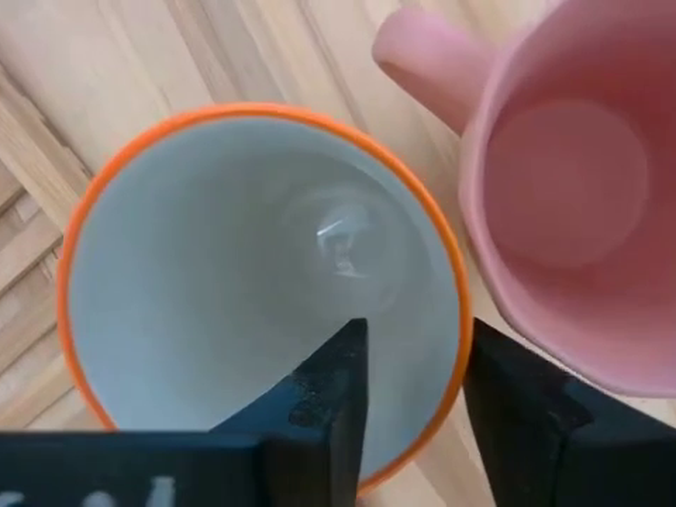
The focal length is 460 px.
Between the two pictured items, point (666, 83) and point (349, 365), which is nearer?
point (349, 365)

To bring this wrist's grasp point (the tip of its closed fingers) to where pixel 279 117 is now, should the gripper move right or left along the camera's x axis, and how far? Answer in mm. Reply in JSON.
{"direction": "left", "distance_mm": 31}

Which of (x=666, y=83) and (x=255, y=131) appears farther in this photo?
(x=666, y=83)

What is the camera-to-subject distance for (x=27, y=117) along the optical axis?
0.662ft

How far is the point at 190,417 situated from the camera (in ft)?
0.373

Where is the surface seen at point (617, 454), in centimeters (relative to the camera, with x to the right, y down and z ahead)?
(3.0, 2.2, 4.7)

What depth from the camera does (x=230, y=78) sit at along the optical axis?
19.6 centimetres

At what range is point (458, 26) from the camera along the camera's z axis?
0.176m

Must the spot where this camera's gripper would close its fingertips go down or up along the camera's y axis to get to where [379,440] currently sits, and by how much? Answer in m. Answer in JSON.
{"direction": "down", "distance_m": 0.023}

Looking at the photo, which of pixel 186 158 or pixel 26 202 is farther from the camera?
pixel 26 202

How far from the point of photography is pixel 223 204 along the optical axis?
0.414ft

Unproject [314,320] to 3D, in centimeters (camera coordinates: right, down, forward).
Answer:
(-0.8, 2.4, 16.5)

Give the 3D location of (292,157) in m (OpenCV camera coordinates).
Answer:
(-0.011, -0.025, 0.118)

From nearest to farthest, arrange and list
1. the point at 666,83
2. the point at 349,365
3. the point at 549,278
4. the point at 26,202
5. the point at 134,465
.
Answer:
1. the point at 134,465
2. the point at 349,365
3. the point at 666,83
4. the point at 549,278
5. the point at 26,202

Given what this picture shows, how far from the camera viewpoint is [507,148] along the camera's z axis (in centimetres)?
17.1

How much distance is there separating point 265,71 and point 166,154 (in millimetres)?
110

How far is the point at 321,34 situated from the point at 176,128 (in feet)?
0.387

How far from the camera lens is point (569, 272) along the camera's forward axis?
0.552 feet

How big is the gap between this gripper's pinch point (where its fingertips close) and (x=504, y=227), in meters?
0.088

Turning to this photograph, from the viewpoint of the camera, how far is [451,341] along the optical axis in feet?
0.300

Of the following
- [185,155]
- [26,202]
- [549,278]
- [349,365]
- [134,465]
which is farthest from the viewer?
[26,202]

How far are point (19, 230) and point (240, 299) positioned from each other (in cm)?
14.1

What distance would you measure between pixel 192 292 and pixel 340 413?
7.7 cm

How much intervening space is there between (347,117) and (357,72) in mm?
18

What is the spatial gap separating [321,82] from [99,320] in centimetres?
12.9

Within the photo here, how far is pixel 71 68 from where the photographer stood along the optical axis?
20.8 centimetres

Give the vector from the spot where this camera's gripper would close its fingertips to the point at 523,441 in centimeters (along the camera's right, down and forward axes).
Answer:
(0.9, 1.1, -3.8)
